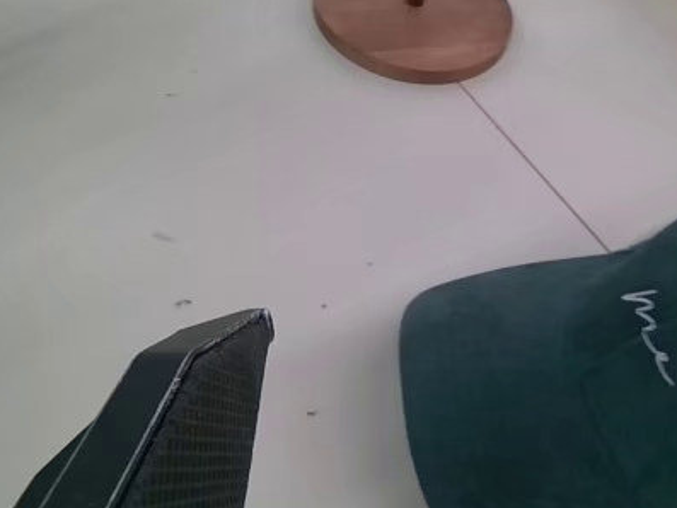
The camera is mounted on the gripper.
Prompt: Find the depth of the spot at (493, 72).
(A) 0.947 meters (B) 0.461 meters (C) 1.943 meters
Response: (B)

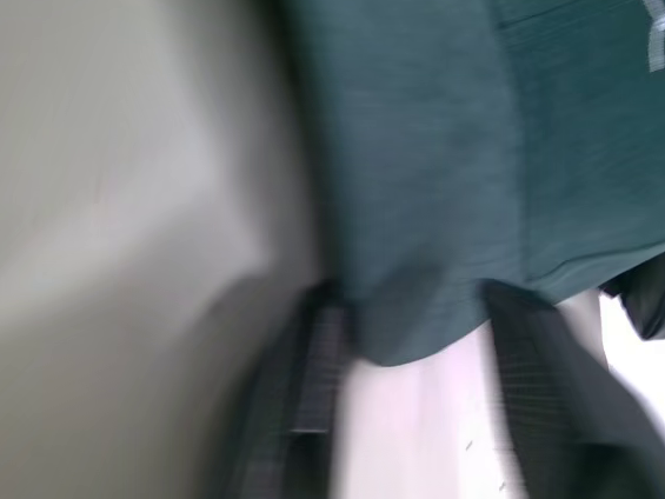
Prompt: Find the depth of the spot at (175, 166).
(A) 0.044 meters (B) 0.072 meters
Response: (B)

